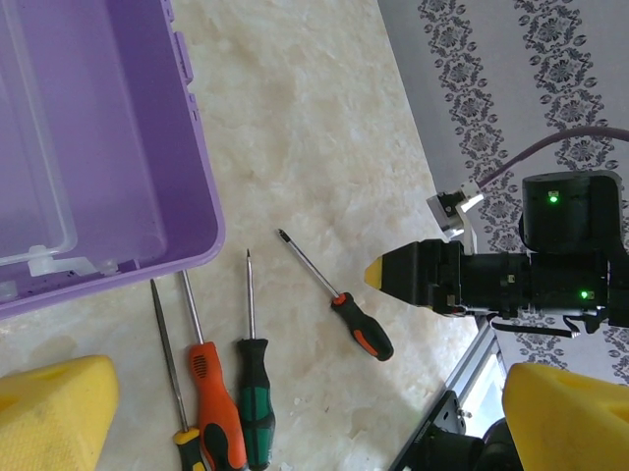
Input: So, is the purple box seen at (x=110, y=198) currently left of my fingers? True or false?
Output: true
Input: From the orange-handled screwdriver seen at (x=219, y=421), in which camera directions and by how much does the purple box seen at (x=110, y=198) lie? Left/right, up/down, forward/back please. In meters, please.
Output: 0.077 m left, then 0.160 m up, then 0.003 m back
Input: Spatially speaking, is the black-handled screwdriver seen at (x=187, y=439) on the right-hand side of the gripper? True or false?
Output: false
